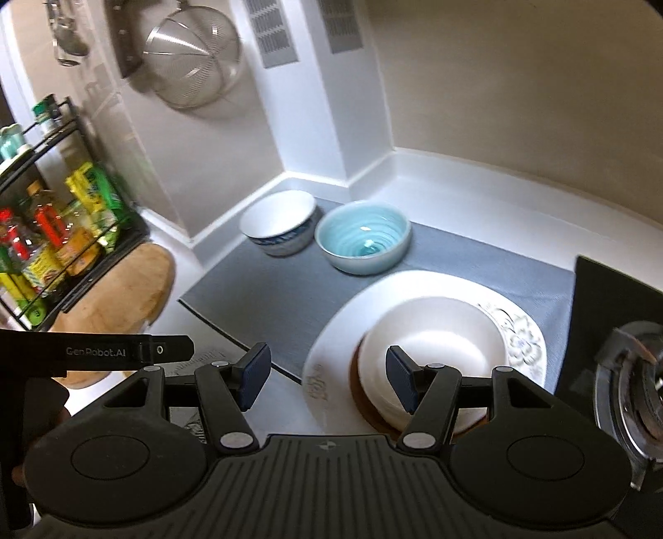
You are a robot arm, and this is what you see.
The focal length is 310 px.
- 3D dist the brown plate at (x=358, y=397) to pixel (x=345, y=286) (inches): 6
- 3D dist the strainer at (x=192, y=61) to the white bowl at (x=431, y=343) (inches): 18
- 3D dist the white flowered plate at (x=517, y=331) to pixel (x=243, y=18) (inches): 22
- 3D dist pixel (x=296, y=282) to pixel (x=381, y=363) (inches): 8
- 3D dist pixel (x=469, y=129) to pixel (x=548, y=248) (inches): 9
